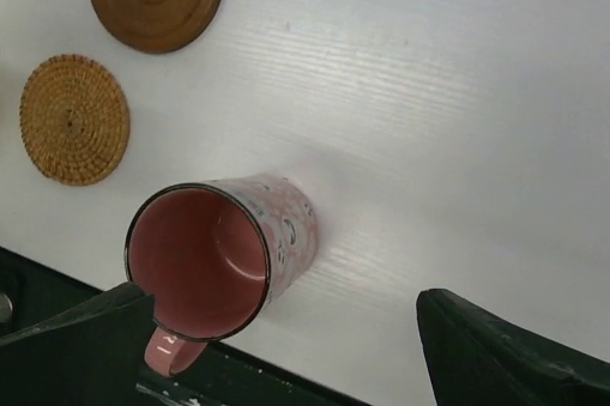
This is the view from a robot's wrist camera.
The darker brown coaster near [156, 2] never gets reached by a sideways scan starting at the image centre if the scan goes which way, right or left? right
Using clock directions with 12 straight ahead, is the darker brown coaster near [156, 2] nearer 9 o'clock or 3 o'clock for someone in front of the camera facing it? 3 o'clock
